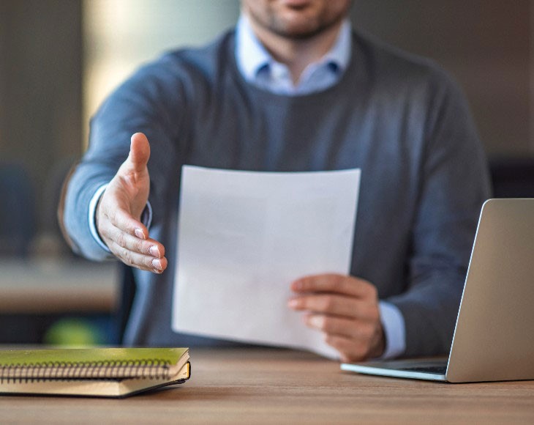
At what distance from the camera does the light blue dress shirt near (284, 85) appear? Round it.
1.8 m

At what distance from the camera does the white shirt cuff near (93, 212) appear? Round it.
1.4 m

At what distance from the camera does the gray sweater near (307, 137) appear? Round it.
1.8 m

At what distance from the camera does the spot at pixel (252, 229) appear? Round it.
1.5 m

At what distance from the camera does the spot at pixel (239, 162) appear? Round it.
1.8 m

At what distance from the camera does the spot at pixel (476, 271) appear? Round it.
1.2 m

